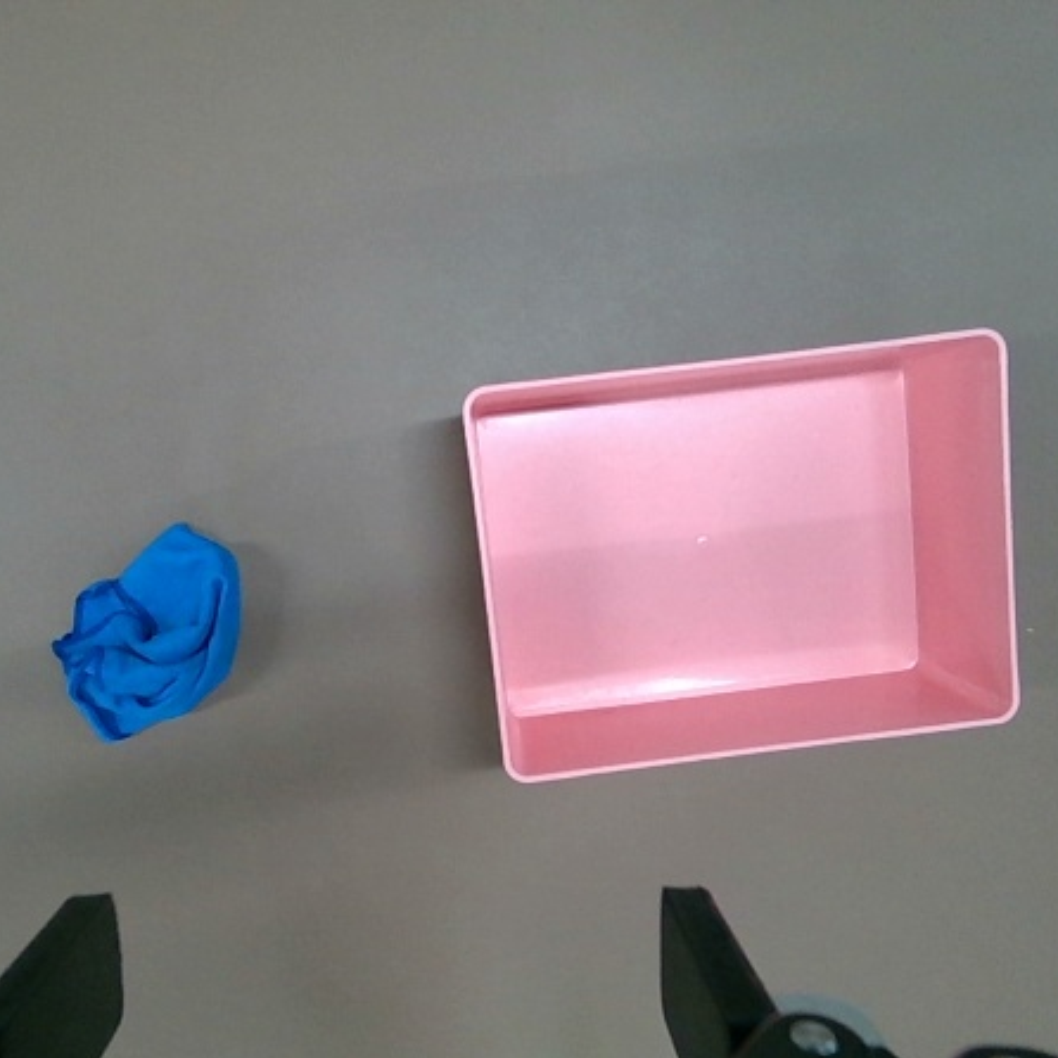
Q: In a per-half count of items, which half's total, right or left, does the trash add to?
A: left
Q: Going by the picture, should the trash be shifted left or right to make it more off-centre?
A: left
